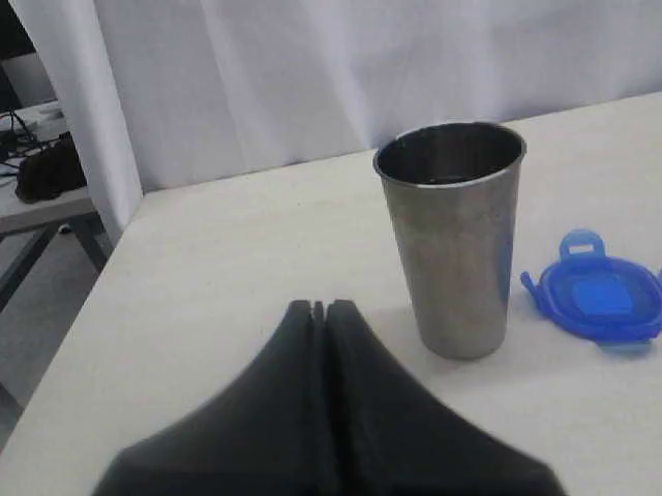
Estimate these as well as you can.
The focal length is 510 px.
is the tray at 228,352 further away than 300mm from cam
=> I don't see the tray anywhere in the frame.
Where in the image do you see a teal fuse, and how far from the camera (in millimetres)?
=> I can't spot any teal fuse.
What's the depth to the surface at 443,334? No need to be exact. Reply in plain English.
=> The surface at 443,334 lies at roughly 347mm from the camera.
The round blue plastic lid at 599,300 and the surface at 311,411: which one is nearer to the camera? Reply in plain English.
=> When the round blue plastic lid at 599,300 and the surface at 311,411 are compared by distance to the camera, the closer is the surface at 311,411.
